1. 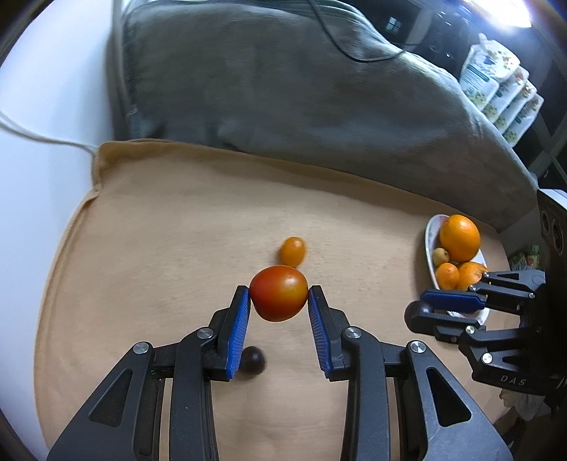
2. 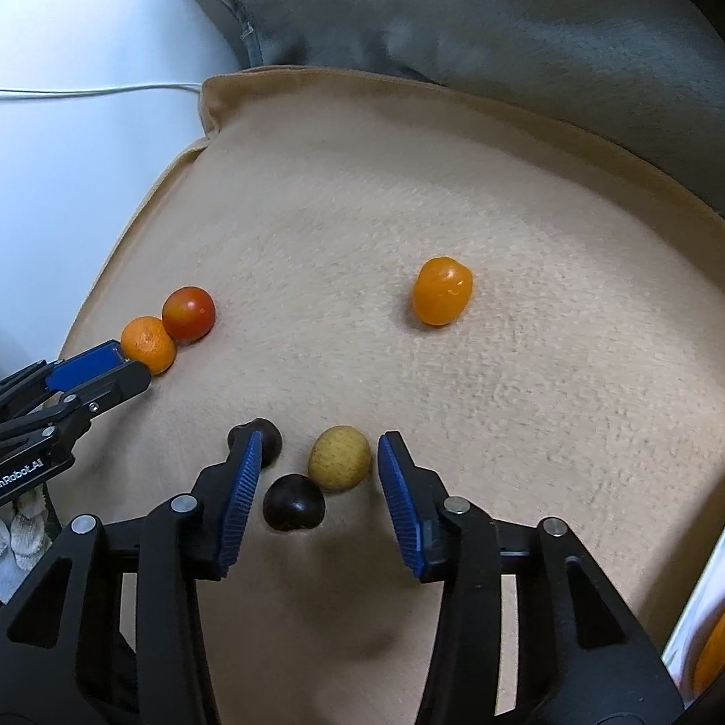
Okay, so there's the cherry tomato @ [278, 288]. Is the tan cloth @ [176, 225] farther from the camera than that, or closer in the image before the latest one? farther
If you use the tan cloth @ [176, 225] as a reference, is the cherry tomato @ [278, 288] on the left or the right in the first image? right
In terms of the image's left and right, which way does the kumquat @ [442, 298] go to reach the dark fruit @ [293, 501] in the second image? left
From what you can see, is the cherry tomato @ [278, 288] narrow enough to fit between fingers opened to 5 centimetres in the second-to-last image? yes
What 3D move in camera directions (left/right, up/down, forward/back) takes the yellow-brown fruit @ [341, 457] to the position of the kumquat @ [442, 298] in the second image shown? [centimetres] right by 3.7, up by 5.9, back by 0.4
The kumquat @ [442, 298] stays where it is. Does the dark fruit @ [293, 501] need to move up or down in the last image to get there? up
